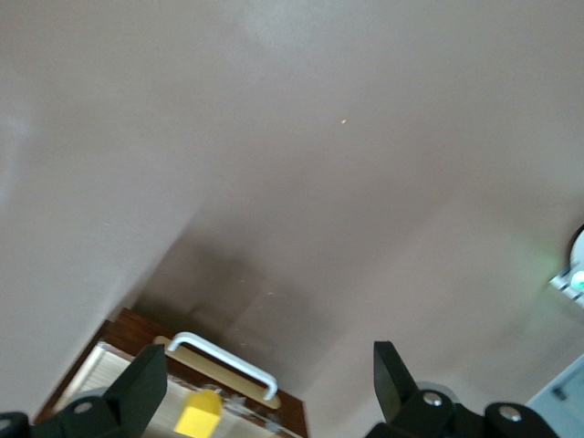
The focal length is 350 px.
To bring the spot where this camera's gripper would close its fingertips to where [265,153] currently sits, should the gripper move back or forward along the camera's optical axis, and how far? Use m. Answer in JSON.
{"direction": "forward", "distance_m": 0.379}

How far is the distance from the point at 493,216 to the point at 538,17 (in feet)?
0.992

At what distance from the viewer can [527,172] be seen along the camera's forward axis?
1.910ft

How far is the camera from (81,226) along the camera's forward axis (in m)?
0.561

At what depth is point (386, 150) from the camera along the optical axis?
553 mm

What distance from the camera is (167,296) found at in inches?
24.19

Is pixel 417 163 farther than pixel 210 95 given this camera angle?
Yes

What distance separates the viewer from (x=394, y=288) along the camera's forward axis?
2.110 feet

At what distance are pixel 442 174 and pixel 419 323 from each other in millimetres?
290

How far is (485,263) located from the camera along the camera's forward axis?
0.638 metres

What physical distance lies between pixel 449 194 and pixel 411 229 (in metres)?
0.084

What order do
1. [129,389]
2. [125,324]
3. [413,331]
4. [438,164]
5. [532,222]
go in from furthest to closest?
[413,331] > [532,222] > [438,164] > [125,324] > [129,389]

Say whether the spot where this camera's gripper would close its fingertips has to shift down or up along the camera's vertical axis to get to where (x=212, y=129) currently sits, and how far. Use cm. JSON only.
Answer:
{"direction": "up", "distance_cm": 19.6}

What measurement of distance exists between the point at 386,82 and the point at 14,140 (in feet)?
1.805

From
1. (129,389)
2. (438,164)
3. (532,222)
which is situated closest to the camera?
(129,389)

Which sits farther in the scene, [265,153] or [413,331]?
[413,331]

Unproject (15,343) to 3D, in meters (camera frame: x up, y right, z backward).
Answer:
(-0.221, -0.500, -0.628)

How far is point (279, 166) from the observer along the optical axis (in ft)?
1.808

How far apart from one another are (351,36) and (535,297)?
587 millimetres

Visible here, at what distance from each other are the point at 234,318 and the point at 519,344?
0.576 m

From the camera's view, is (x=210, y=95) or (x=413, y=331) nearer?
(x=210, y=95)

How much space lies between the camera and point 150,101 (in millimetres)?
506

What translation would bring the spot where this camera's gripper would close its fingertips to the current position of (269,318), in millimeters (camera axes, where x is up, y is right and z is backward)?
(-120, -34, -482)

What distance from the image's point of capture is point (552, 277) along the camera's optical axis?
660 millimetres

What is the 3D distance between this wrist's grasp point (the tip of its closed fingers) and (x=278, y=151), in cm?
41.4

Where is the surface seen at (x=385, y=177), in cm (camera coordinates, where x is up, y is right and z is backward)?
(6.9, 14.7, -56.9)

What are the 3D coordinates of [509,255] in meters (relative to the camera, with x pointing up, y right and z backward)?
(-0.064, 0.391, -0.636)
